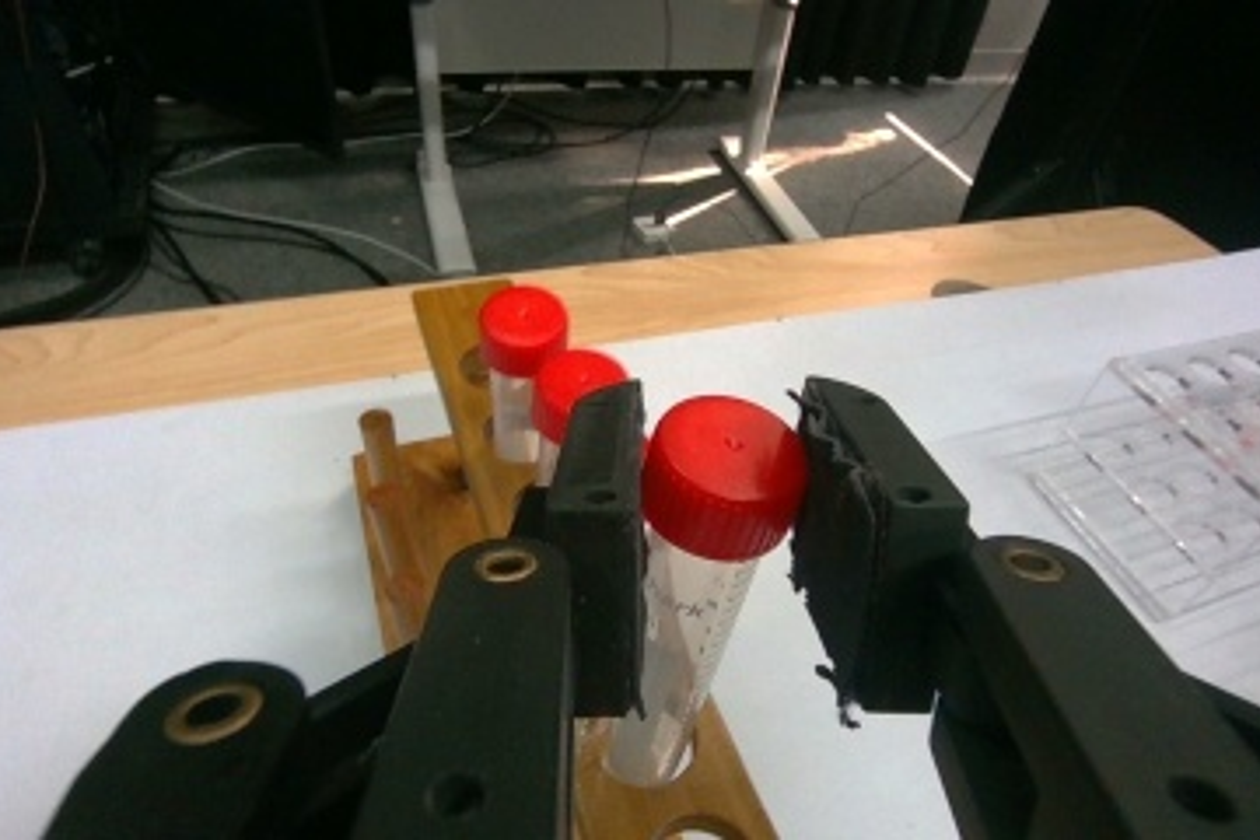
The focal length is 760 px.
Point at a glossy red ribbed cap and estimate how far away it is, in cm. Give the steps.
Location: (575, 372)
Endpoints: (534, 420), (602, 355)
Apparent span = sqrt((602 - 534)**2 + (420 - 355)**2) = 94 px
True span ~ 2.1 cm
Depth = focal length * true span / apparent span = 760 * 2.1 / 94 = 17.0 cm
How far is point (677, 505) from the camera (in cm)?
8.9
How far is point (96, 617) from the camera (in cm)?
25.1
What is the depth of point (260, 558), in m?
0.273
